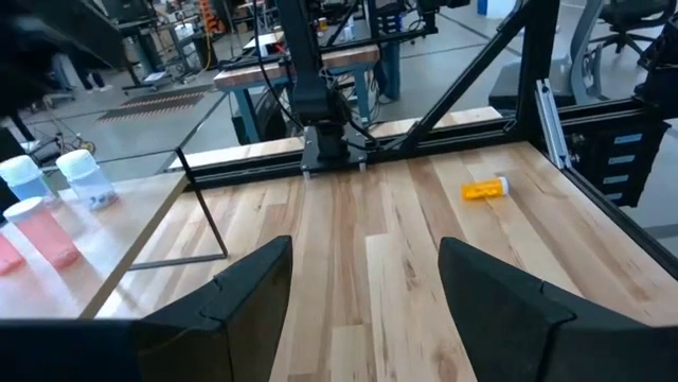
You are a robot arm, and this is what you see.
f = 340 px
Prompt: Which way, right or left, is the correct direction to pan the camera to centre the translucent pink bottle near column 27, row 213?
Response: left

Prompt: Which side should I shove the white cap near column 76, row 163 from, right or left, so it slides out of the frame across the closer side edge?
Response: right

